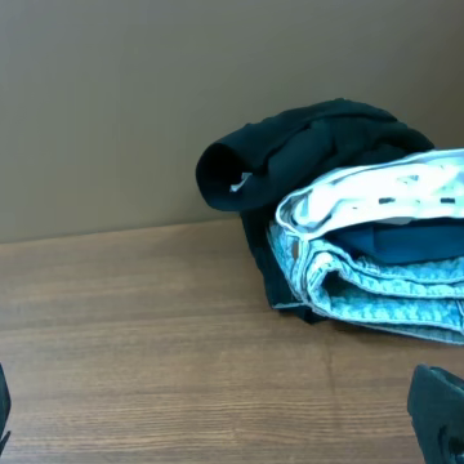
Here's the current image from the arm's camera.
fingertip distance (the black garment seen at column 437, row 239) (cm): 31.5
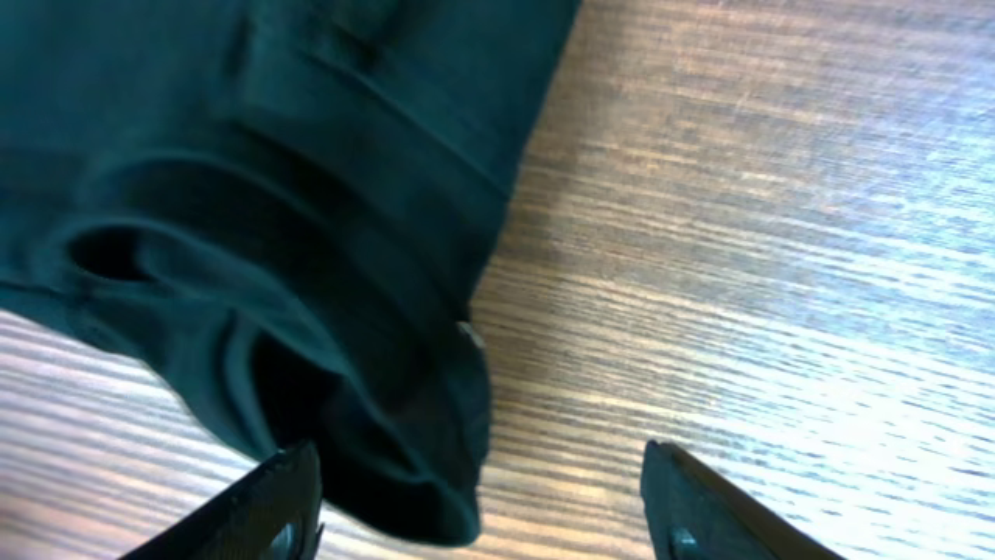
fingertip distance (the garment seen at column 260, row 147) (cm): 8.9
